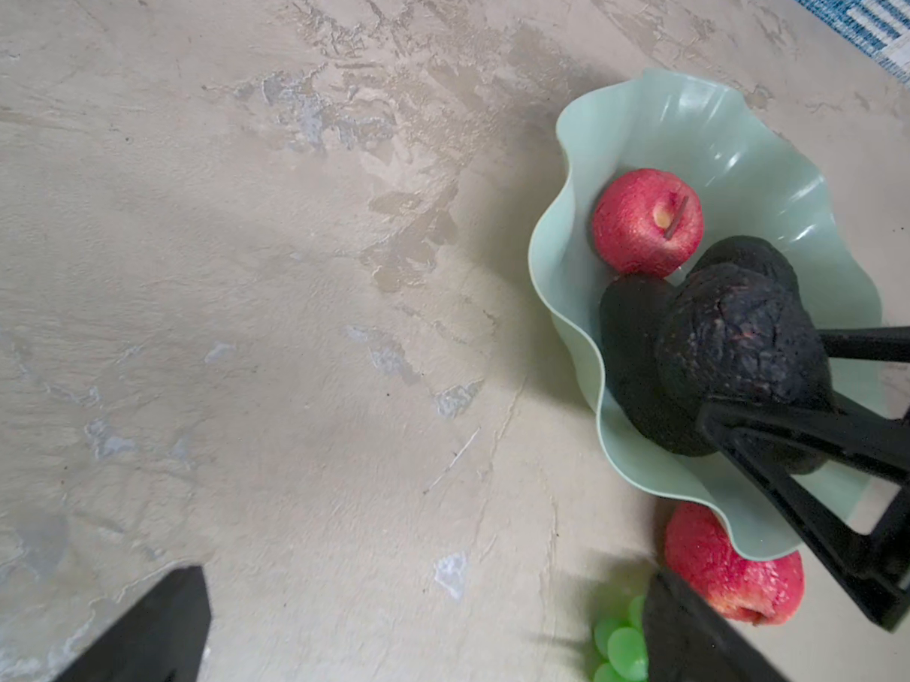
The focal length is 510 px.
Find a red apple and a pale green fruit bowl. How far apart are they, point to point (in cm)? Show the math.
Red apple: at (647, 224), depth ≈ 25.8 cm
Pale green fruit bowl: at (667, 122), depth ≈ 28.1 cm
Gap across the image ≈ 6.1 cm
Depth gap = 28.1 - 25.8 = 2.3 cm
Total distance = √(gap across the image² + depth gap²) = √(6.1² + 2.3²) = 6.5 cm
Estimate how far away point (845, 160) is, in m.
0.453
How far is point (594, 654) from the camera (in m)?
0.235
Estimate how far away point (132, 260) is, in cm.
20.3
